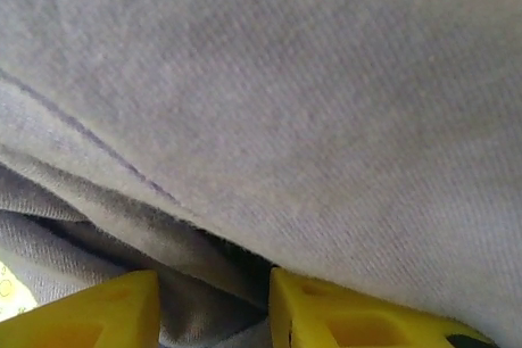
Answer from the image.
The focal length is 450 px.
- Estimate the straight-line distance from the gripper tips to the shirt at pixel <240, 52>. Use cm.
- Approx. 5.8 cm.
